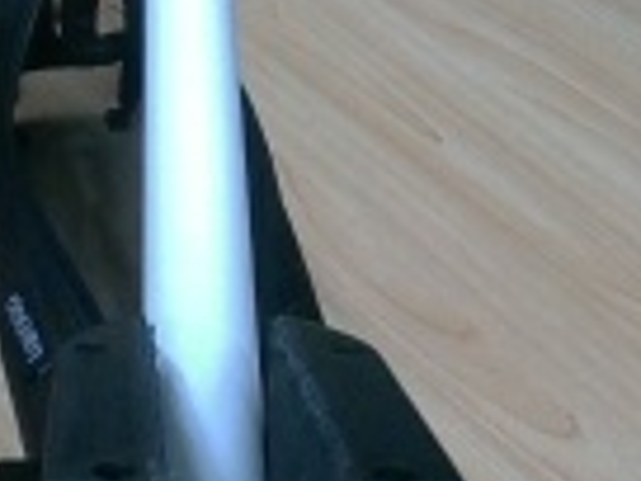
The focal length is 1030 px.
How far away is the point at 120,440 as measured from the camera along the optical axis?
0.08m

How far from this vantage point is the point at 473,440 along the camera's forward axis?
30.1cm

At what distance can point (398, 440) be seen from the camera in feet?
0.27

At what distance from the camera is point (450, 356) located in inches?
12.72

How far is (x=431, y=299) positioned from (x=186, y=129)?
197 millimetres

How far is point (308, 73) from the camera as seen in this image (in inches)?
16.37

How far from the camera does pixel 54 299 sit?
0.708ft

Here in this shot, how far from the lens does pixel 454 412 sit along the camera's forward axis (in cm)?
30.7

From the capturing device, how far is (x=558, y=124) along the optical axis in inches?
16.45

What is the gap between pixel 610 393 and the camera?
325 mm

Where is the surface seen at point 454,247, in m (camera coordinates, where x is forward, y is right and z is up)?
(0.358, 0.042, -0.003)

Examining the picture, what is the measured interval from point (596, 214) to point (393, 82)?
0.302 ft

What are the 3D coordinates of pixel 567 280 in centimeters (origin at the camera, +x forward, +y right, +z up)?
(35.6, 7.8, -1.4)

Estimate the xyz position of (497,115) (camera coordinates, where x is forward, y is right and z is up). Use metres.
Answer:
(0.415, 0.063, 0.045)
